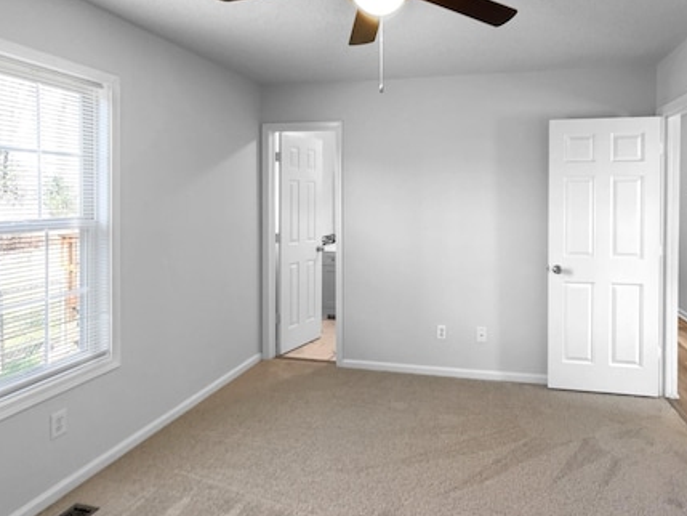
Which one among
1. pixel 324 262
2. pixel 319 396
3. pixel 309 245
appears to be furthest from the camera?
pixel 324 262

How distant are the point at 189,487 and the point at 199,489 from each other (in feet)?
0.17

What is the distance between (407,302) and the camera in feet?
16.1

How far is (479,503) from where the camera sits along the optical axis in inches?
110

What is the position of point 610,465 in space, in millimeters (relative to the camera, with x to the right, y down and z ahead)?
(1393, 1081, 3192)

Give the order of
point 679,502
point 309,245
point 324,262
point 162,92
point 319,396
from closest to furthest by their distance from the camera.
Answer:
point 679,502 < point 162,92 < point 319,396 < point 309,245 < point 324,262

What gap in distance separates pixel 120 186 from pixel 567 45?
286cm

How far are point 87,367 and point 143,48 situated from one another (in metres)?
1.78

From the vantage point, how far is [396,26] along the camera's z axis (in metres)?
3.39

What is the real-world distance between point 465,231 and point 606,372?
1435 mm

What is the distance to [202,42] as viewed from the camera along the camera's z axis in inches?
144

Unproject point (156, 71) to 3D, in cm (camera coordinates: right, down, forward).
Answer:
(-111, -110, 349)

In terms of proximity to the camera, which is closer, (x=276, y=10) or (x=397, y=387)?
(x=276, y=10)

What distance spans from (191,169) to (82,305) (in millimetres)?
1273

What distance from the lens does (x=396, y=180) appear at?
486 centimetres

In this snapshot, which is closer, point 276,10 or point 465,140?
point 276,10

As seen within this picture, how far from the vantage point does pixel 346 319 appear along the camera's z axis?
16.5 feet

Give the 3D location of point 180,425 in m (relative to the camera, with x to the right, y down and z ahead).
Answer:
(-1.01, 1.04, 3.71)

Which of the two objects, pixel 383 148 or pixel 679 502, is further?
pixel 383 148

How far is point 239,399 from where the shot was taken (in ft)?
13.8

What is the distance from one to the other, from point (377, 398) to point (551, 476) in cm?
147

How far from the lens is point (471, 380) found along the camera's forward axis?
4746mm

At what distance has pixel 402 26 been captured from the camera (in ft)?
11.1
